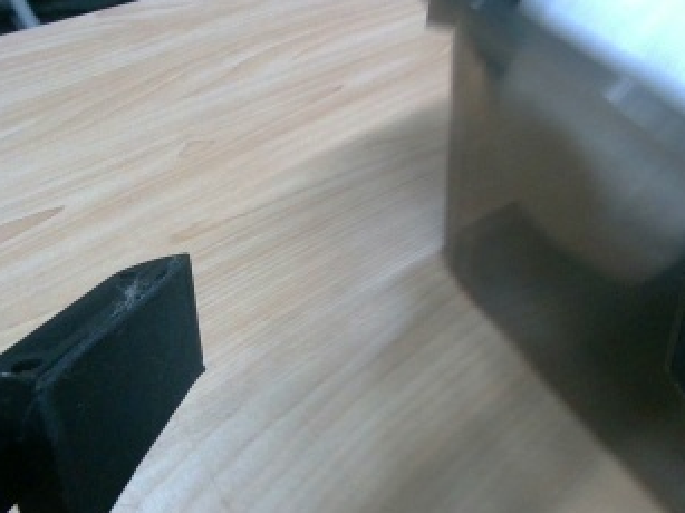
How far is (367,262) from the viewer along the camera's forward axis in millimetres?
225

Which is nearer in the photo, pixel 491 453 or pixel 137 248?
pixel 491 453

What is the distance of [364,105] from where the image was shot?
0.983ft

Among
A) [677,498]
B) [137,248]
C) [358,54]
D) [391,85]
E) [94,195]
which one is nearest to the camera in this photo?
[677,498]

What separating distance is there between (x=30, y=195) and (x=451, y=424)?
23.5 cm

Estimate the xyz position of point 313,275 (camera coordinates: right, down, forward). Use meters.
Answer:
(-0.013, 0.009, 0.222)

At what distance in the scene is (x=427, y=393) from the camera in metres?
0.185

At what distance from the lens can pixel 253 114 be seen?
29.7 centimetres

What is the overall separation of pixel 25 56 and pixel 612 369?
0.399 meters

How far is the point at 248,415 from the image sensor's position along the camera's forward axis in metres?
0.184

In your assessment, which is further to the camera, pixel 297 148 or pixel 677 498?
pixel 297 148

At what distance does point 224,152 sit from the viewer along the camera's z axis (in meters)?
0.276

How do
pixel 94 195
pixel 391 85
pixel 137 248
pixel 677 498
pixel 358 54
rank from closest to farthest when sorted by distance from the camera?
1. pixel 677 498
2. pixel 137 248
3. pixel 94 195
4. pixel 391 85
5. pixel 358 54

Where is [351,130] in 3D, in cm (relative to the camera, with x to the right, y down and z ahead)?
(0.6, -7.4, 28.5)

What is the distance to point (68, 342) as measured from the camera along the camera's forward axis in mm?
67

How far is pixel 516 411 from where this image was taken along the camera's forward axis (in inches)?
7.05

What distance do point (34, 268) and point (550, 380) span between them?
23.0 centimetres

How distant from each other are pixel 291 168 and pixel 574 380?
0.573 feet

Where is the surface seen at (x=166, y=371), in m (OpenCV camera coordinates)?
(-0.030, 0.020, 0.085)

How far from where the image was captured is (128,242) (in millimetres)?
238

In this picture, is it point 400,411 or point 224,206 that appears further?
point 224,206

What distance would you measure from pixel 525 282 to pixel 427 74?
172 mm
